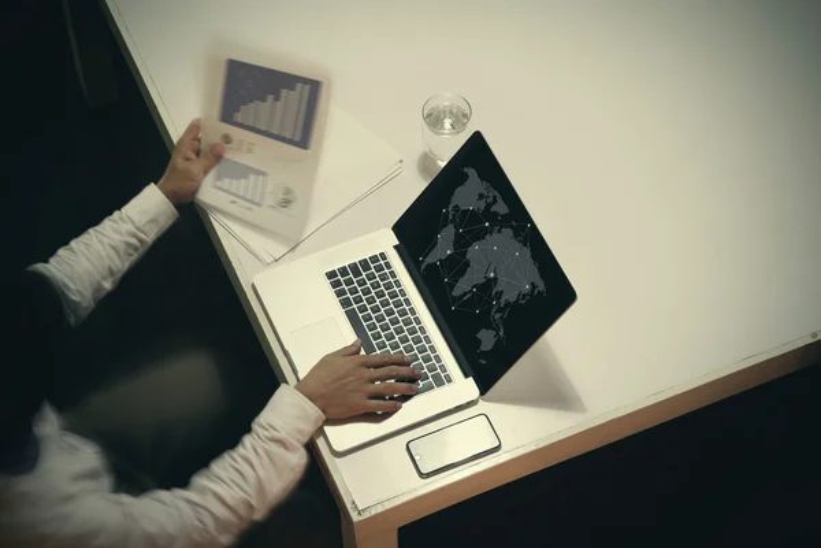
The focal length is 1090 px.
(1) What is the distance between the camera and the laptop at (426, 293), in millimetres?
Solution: The depth is 1576 millimetres.
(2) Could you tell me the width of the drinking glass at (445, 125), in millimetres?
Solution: Maybe 76 millimetres.
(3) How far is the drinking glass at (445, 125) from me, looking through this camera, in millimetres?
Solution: 1719 millimetres, roughly.
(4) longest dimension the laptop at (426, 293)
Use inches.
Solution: 15.7 inches.
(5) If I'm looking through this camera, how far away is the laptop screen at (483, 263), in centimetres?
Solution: Estimated at 152.2 centimetres.
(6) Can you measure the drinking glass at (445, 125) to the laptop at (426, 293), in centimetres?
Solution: Close to 30.1 centimetres.
